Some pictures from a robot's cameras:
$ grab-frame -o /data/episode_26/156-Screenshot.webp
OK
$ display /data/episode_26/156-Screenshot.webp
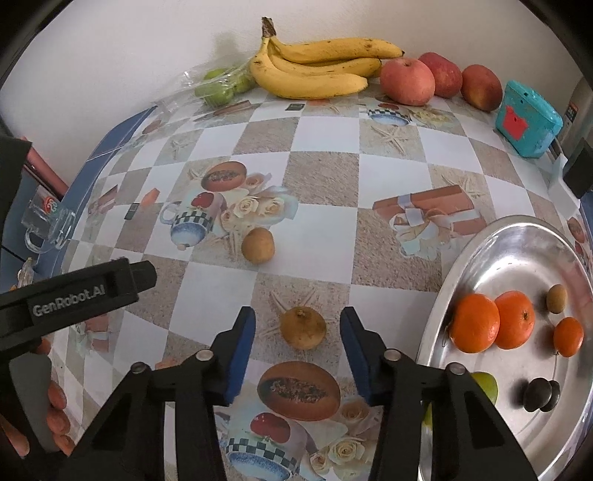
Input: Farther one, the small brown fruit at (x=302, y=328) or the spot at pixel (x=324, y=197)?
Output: the spot at pixel (x=324, y=197)
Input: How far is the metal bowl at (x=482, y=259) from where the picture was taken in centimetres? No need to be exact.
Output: 11 cm
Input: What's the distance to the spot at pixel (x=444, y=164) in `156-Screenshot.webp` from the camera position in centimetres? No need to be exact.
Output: 17 cm
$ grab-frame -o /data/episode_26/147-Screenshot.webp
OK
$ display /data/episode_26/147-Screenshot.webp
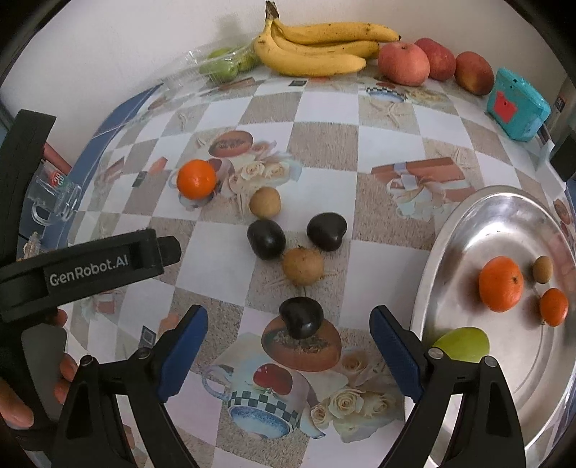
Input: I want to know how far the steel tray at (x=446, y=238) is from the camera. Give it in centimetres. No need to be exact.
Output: 11 cm
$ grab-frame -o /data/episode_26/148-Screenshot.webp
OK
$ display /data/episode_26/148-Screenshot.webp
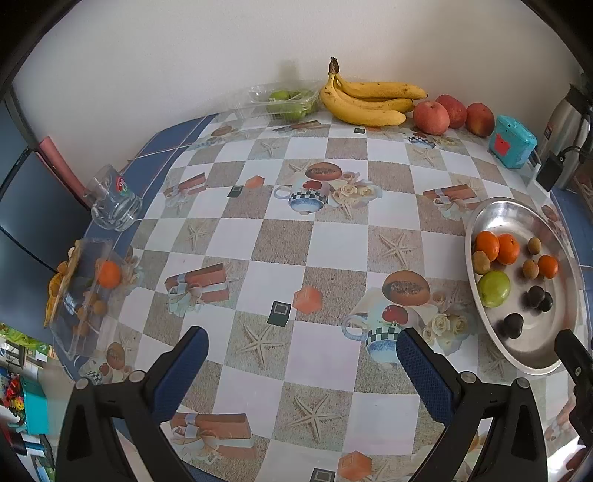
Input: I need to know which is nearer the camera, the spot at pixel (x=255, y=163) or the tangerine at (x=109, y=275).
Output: the tangerine at (x=109, y=275)
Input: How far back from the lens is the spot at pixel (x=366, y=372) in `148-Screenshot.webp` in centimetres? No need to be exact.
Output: 19 cm
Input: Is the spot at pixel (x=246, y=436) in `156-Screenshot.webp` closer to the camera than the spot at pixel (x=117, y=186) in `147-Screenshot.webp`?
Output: yes
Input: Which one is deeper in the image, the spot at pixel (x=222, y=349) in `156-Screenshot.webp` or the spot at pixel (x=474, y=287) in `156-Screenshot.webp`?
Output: the spot at pixel (x=474, y=287) in `156-Screenshot.webp`
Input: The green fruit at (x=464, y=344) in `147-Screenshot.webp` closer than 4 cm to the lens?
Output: no
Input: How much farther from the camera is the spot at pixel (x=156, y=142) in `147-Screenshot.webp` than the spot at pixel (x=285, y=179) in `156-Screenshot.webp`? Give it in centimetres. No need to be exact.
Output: 6 cm
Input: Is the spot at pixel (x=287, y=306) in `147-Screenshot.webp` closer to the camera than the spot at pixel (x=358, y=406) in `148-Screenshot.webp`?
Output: yes
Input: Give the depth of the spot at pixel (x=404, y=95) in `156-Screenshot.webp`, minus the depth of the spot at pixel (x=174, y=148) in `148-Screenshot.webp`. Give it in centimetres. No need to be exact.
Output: -25 cm
